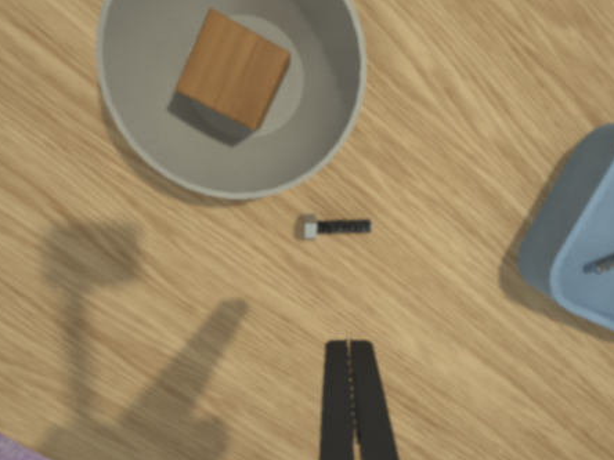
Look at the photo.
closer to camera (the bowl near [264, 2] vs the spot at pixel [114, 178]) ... the bowl near [264, 2]
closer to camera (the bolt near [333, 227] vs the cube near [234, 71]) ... the cube
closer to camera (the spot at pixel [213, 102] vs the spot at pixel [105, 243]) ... the spot at pixel [213, 102]
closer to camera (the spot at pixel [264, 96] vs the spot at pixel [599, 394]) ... the spot at pixel [264, 96]
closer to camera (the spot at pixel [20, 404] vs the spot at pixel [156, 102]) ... the spot at pixel [156, 102]
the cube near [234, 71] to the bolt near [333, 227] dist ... 0.109m
